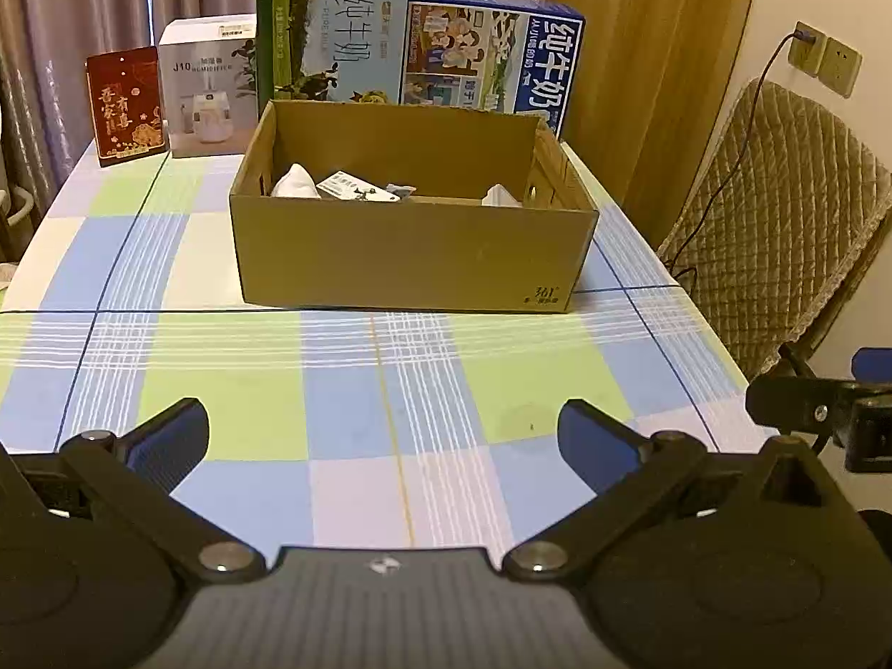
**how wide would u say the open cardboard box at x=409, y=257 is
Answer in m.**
I'd put it at 0.326 m.

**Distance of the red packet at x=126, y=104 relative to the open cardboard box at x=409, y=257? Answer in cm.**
48.1 cm

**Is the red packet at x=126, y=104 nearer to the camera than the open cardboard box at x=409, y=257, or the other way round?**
The open cardboard box is closer.

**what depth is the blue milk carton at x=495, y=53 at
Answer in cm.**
It's roughly 74.0 cm from the lens.

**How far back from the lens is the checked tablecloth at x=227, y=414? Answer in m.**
The checked tablecloth at x=227, y=414 sits about 0.422 m away.

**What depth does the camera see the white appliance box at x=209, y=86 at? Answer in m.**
Roughly 0.672 m from the viewpoint.

